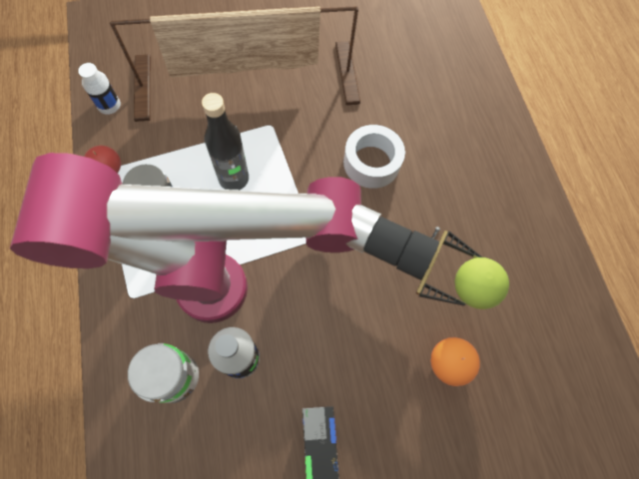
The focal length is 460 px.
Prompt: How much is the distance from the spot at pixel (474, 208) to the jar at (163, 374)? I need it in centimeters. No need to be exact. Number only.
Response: 62

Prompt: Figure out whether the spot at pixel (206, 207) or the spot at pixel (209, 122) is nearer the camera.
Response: spot at pixel (206, 207)

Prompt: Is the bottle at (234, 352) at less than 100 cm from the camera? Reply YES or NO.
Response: YES.

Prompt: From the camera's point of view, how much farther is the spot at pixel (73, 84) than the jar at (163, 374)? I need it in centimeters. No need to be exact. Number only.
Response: 30

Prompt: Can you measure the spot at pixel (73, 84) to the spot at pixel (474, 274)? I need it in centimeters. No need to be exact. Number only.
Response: 87

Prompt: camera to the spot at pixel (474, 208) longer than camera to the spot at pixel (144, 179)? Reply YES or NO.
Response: YES.

